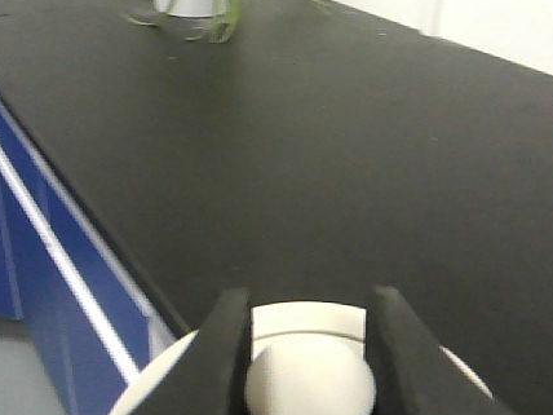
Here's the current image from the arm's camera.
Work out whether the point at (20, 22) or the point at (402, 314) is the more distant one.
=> point at (20, 22)
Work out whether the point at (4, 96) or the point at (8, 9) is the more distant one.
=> point at (8, 9)
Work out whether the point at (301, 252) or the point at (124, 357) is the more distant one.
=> point at (124, 357)
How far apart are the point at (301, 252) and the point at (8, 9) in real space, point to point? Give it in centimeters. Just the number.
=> 95.6
